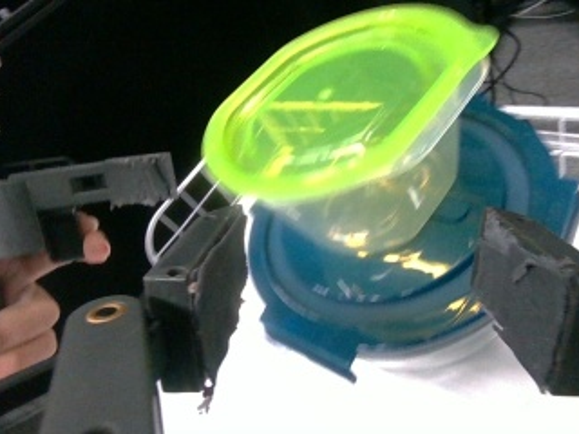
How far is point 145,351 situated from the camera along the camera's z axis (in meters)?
0.07

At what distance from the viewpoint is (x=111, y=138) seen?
1079mm

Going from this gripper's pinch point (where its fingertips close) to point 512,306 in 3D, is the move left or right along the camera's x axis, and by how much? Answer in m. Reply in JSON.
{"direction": "right", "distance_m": 0.033}

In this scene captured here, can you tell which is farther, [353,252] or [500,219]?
[353,252]

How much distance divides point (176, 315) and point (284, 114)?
0.383 feet

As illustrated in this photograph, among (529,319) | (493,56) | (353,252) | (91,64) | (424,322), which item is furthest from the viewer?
(493,56)

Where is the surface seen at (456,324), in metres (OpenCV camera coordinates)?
(0.060, 0.039, 0.137)

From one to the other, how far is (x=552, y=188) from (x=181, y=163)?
1.15m

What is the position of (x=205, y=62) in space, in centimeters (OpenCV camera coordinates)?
(-25.9, -48.3, 124.7)

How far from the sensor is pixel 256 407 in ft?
1.47

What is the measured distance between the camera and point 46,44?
0.94m

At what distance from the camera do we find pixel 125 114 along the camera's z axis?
1.10m

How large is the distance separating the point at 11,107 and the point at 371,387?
3.243ft

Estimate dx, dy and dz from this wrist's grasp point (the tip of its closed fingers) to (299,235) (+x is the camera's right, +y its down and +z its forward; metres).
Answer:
(-0.013, 0.003, 0.080)

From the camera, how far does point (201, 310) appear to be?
0.08 m

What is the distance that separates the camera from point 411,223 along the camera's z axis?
15.9 centimetres

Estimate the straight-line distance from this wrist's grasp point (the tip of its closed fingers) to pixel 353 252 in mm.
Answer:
60

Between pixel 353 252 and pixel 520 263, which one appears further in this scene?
pixel 353 252

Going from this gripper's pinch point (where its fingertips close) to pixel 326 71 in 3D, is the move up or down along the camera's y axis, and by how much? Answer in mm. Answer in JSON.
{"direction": "up", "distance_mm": 72}

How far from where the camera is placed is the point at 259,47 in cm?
139.1

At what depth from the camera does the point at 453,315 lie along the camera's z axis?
13.8 centimetres

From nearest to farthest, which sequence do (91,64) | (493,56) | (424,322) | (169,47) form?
(424,322)
(91,64)
(169,47)
(493,56)

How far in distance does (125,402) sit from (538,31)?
6.563 ft

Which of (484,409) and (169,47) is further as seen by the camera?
(169,47)

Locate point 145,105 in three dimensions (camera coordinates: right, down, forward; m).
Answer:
(-0.398, -0.311, 1.128)

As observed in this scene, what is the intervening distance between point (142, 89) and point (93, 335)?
3.854 ft

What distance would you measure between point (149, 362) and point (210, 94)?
50.92 inches
